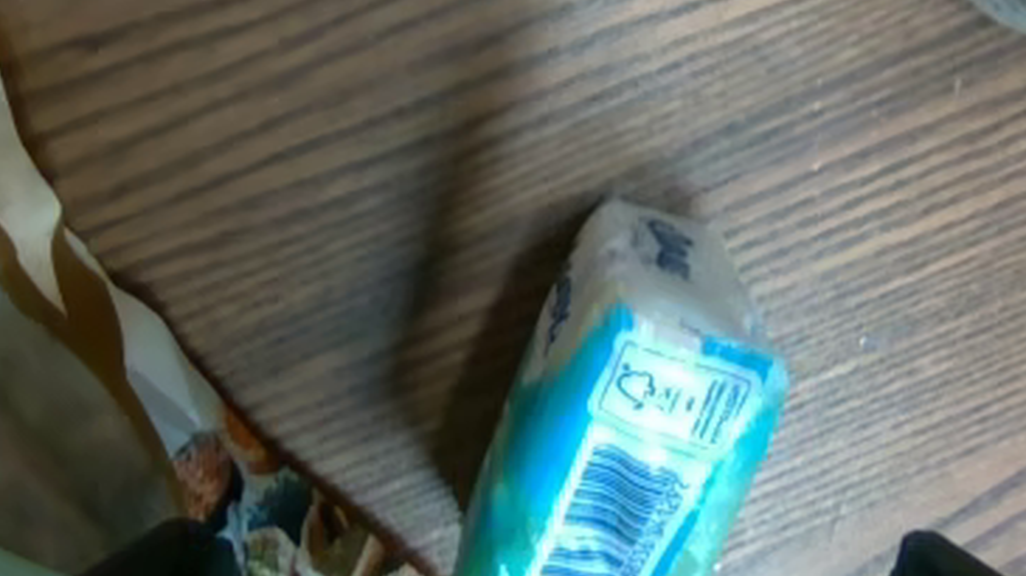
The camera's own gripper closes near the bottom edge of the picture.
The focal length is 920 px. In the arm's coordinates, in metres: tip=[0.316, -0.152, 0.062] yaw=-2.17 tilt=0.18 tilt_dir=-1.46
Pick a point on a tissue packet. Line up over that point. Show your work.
Tissue packet: pixel (645, 403)
Going straight down, the gripper lands at: (518, 447)
Offset right in the picture ≈ 0.015 m
Offset up in the picture ≈ 0.010 m
Picture right, in the arm's axes = (cos(yaw), sin(yaw)) = (cos(-2.17), sin(-2.17)) = (-0.564, -0.826)
Picture up, in the arm's axes = (-sin(yaw), cos(yaw)) = (0.826, -0.564)
Move = offset right × picture right + offset up × picture up = 0.015 × (-0.564, -0.826) + 0.010 × (0.826, -0.564) = (0.000, -0.018) m
New position = tip + move = (0.316, -0.152) + (0.000, -0.018) = (0.316, -0.170) m
Length of the move = √(0.000² + (-0.018)²) = 0.018 m
Already lined up (within 0.02 m)? 0.018 < 0.02, so yes
